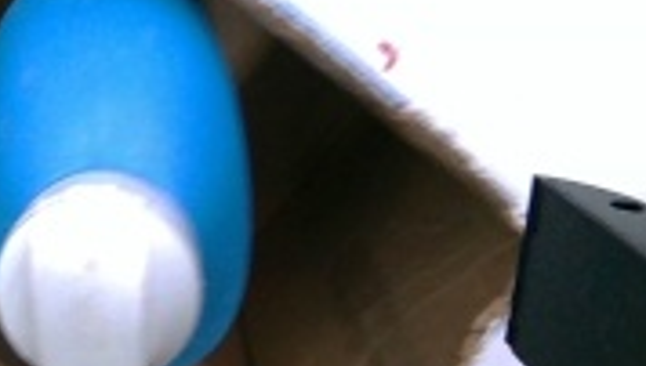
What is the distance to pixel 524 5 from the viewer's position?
319 mm

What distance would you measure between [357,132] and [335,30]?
0.04 meters

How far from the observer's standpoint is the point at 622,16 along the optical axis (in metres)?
0.33

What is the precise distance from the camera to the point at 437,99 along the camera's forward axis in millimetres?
325

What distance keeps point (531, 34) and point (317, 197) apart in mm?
103

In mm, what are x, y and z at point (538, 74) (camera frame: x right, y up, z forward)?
(81, 42, 329)

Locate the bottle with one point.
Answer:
(114,143)

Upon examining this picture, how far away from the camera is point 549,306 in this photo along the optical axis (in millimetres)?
104

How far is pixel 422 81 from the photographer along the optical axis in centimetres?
32.1

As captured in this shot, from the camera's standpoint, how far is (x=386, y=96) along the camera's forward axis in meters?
0.15

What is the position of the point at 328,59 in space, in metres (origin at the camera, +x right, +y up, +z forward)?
(0.000, 0.022, 0.143)

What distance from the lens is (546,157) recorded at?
34.2 cm

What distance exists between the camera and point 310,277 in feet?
0.85

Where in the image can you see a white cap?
(99, 298)
